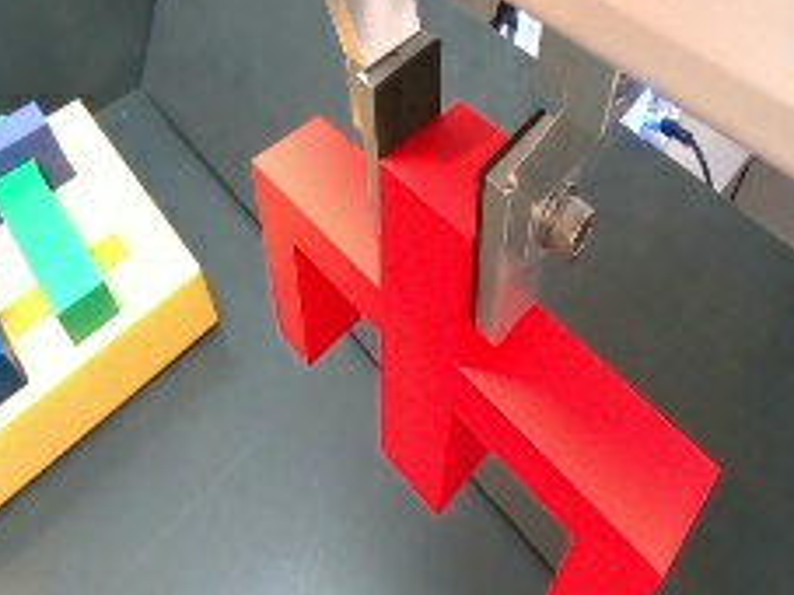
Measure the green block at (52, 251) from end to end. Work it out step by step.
Real size: about 13.4 cm
Endpoints: (10, 176), (97, 328)
Size in the image = sqrt((97 - 10)^2 + (328 - 176)^2) = 175 px
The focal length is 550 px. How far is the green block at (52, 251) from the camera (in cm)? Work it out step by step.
Depth = focal length * real size / size in the image = 550 * 13.4 / 175 = 42.1 cm
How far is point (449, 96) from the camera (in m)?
0.40
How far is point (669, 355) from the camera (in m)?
0.33
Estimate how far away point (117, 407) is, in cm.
43.9
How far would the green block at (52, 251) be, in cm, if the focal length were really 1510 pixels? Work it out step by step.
Depth = focal length * real size / size in the image = 1510 * 13.4 / 175 = 115.6 cm
